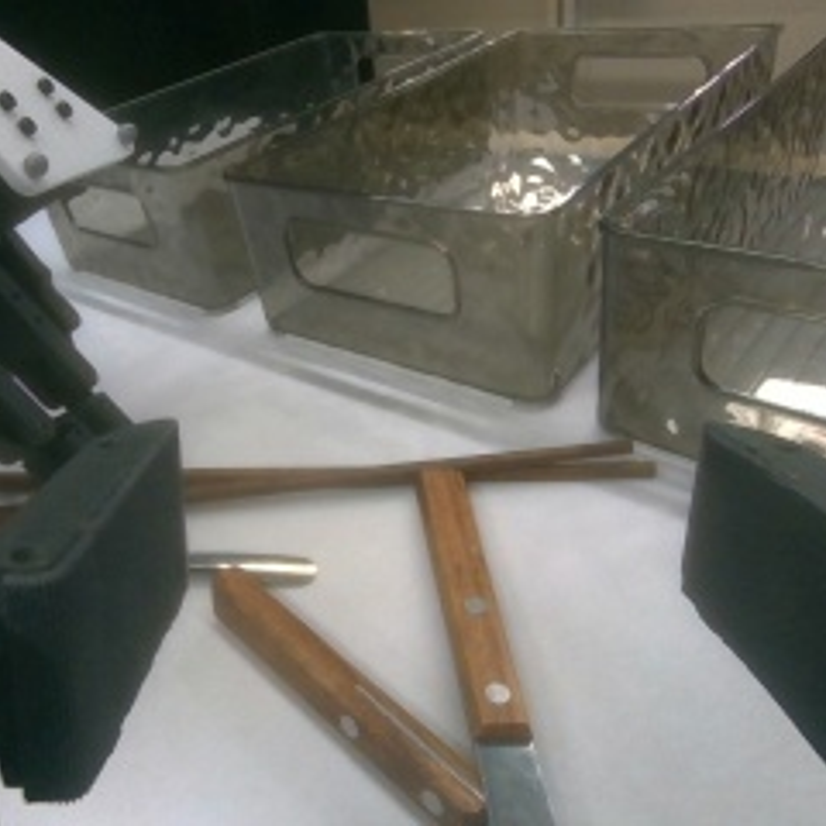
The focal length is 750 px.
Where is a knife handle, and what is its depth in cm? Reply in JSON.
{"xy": [431, 772], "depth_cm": 16.2}
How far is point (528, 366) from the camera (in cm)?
27.1
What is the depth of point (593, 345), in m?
0.295
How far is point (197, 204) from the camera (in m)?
0.352
